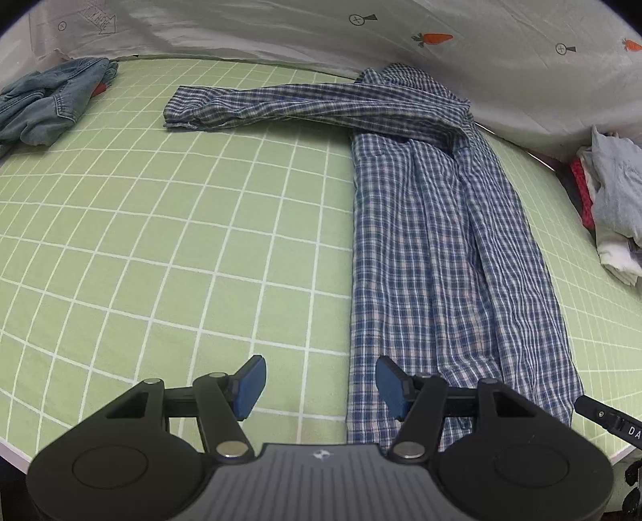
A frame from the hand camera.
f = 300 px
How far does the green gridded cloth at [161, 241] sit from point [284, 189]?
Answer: 12.6 centimeters
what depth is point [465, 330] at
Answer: 22.8 centimeters
